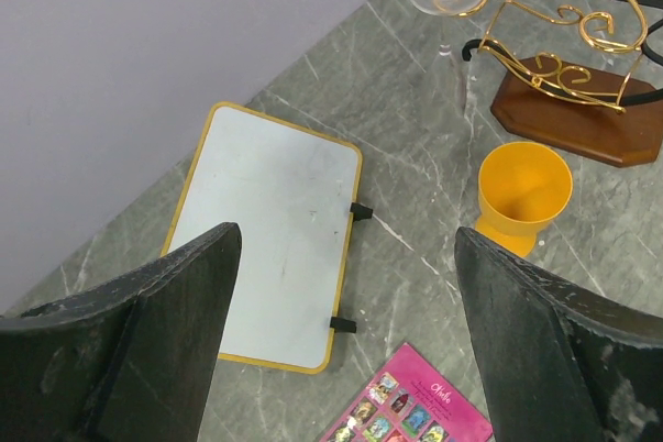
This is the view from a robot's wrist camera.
Current distance from fingertips to the booklet located at (407, 404)? [meters]
=> 0.41 metres.
